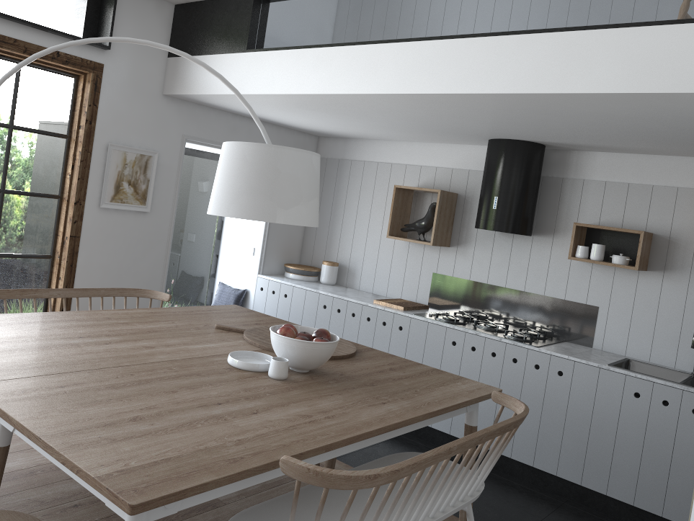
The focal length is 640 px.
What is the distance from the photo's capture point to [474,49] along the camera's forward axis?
321 cm

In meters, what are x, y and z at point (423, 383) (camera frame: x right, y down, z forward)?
(0.35, 0.56, 2.97)

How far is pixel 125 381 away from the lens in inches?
90.7

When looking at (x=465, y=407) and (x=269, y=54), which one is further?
(x=269, y=54)

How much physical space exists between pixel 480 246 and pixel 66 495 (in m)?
3.52

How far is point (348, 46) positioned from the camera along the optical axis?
3691 millimetres

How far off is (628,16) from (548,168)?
6.96 feet

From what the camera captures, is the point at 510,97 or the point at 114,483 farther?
the point at 510,97

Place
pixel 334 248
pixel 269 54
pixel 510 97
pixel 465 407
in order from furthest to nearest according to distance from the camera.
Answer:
pixel 334 248 → pixel 269 54 → pixel 510 97 → pixel 465 407

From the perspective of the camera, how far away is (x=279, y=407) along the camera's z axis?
231 cm

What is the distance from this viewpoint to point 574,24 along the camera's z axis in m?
2.99

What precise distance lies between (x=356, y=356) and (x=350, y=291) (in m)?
2.48

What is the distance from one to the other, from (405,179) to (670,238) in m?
2.14

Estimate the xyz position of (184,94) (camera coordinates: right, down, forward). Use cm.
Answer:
(-121, -123, 460)

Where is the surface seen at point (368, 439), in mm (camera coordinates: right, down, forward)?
(78, 647, 2361)

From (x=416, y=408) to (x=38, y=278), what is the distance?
10.1 feet

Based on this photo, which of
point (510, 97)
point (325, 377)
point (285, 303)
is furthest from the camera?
point (285, 303)

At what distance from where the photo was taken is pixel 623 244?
4596 mm

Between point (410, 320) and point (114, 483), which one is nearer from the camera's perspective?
point (114, 483)

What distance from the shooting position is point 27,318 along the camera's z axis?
2.97 meters

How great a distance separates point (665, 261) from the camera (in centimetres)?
444

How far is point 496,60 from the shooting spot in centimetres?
314

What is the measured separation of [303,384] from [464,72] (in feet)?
5.79
